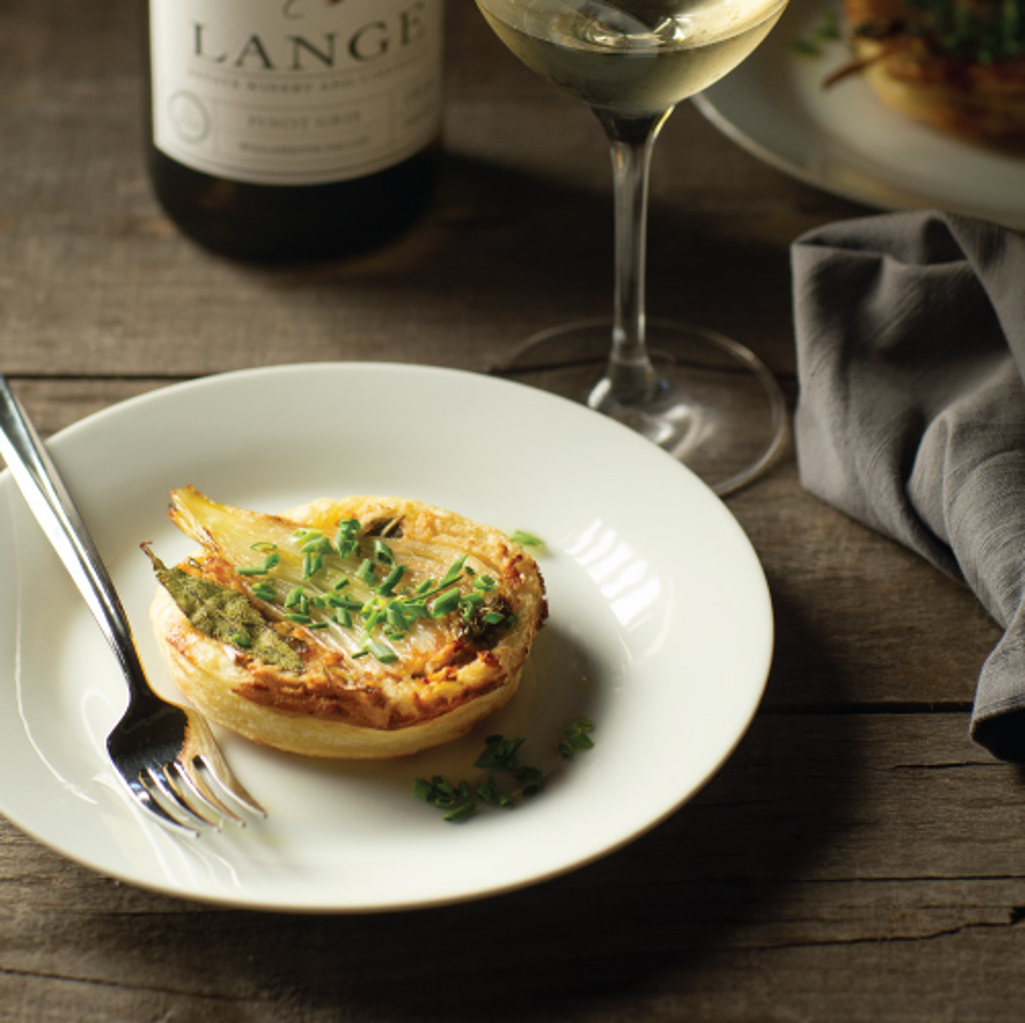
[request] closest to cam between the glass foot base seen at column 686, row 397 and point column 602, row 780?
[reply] point column 602, row 780
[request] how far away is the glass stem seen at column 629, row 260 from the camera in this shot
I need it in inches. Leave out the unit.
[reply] 21.2
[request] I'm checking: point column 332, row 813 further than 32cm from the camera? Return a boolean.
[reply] true
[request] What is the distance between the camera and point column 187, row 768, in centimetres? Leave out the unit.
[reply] 42.7
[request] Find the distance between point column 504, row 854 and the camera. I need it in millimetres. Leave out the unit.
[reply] 411
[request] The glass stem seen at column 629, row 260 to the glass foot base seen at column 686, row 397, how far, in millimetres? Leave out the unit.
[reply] 53
